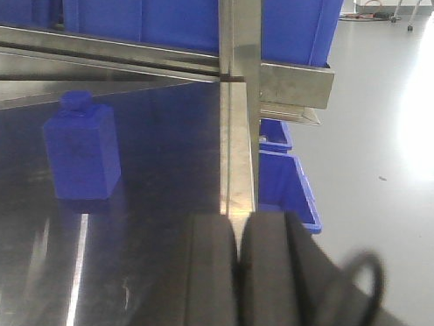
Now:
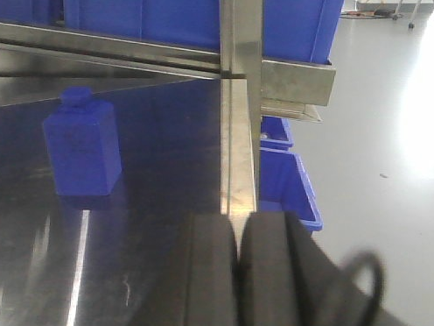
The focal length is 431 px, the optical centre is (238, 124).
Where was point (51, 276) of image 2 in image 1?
[50, 280]
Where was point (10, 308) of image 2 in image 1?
[10, 312]
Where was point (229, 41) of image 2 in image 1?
[228, 44]
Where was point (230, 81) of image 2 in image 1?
[229, 84]
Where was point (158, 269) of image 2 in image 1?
[157, 273]
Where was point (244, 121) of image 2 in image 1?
[243, 124]
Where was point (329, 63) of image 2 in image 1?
[328, 66]
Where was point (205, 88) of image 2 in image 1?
[204, 92]
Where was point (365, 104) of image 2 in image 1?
[364, 107]
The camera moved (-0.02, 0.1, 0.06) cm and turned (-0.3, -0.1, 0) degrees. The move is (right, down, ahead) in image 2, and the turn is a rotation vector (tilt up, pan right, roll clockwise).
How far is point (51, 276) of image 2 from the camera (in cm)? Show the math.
Same point in image 1: (50, 280)
Lens distortion: small
Without the rotation = (50, 280) rotated by (0.3, 0.1, 0) degrees = (51, 277)
Parallax in y = 277 - 276 = 1 px, too small to triangulate
Depth by eye: about 28.1 cm
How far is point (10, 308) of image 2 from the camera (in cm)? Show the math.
Same point in image 1: (10, 312)
Lens distortion: small
Without the rotation = (10, 312) rotated by (0.3, 0.1, 0) degrees = (11, 309)
Parallax in x = 11 - 10 = 1 px, too small to triangulate
Depth by eye: about 25.8 cm
